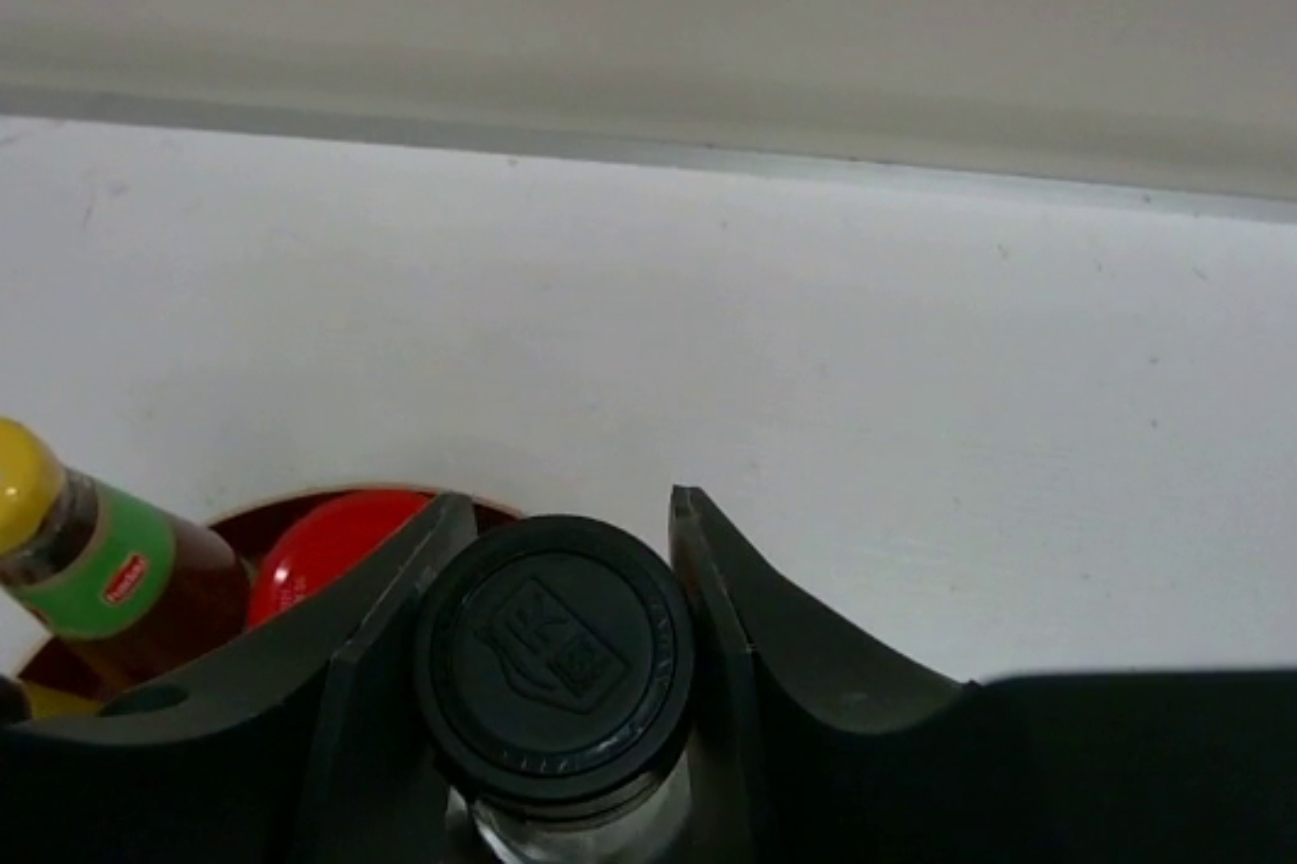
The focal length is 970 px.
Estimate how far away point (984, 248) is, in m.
0.465
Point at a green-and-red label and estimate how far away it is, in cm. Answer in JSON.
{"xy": [118, 576], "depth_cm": 25.2}
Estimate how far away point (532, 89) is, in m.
0.515
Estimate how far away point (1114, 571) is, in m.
0.385
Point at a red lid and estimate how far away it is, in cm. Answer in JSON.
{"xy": [346, 527], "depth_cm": 26.5}
